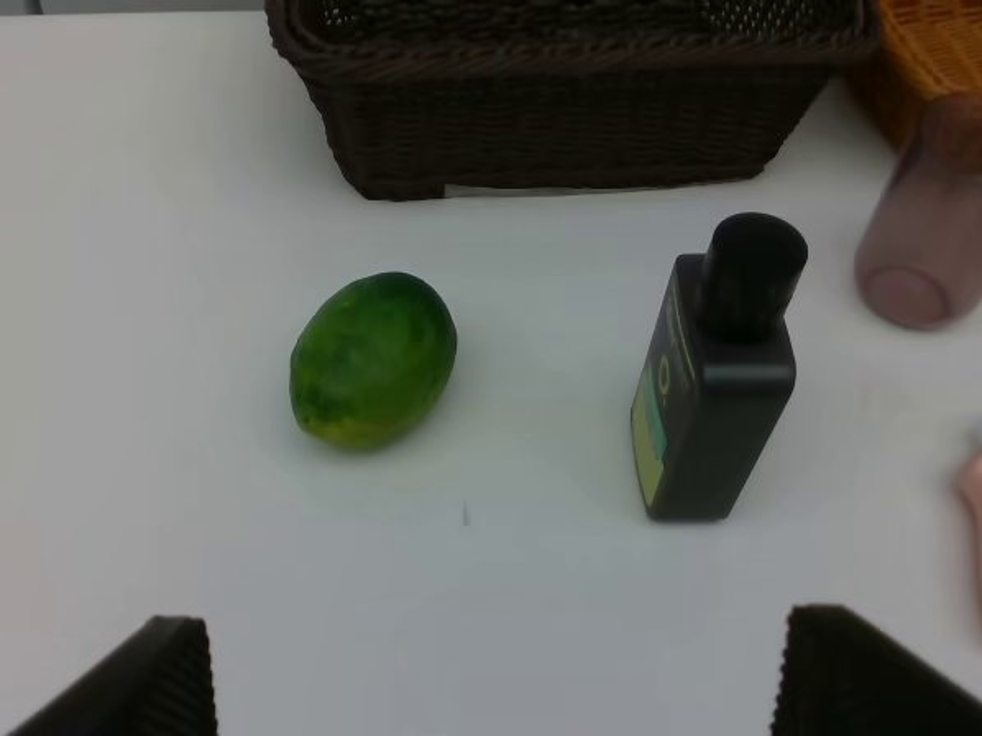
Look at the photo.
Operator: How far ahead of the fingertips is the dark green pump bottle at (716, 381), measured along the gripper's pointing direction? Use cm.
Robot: 21.6 centimetres forward.
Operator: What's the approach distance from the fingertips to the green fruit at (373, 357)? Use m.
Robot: Around 0.265 metres forward.
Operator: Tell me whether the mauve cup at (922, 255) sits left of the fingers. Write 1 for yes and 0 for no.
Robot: 0
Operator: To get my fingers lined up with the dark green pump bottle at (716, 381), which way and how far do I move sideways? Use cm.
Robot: From here, 8.4 centimetres to the right.
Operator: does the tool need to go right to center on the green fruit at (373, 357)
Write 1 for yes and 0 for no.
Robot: 0
